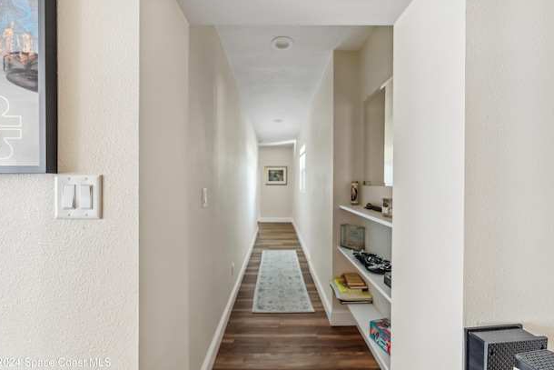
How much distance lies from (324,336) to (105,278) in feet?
6.37

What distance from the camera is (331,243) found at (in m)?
2.39

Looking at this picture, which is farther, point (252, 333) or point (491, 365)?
point (252, 333)

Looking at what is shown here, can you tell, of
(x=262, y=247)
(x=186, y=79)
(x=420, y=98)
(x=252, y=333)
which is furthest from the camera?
(x=262, y=247)

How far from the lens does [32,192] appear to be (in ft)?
2.66

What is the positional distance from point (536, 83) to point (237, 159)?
2.72m

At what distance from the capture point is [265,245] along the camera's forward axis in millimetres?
5340

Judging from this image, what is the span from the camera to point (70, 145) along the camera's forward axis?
2.68 feet

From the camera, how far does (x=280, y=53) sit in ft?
7.78

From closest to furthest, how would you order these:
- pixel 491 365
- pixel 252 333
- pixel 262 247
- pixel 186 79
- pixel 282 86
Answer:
pixel 491 365, pixel 186 79, pixel 252 333, pixel 282 86, pixel 262 247

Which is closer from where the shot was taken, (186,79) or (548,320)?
(548,320)

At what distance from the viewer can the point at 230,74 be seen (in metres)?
2.67

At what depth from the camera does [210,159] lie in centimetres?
181

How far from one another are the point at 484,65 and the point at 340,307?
218cm

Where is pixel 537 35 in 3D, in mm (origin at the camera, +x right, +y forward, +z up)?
(836, 822, 478)

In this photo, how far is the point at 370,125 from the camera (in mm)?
2093

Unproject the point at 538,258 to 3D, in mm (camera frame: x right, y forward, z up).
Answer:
(850, 830, -239)

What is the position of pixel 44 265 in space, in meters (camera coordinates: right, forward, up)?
(-0.73, 0.81, -0.26)

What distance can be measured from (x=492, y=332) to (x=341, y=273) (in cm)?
164

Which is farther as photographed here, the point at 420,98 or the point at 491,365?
the point at 420,98

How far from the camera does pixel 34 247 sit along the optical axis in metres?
0.81

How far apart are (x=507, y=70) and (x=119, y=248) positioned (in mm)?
1357

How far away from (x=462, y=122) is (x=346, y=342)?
6.51 feet
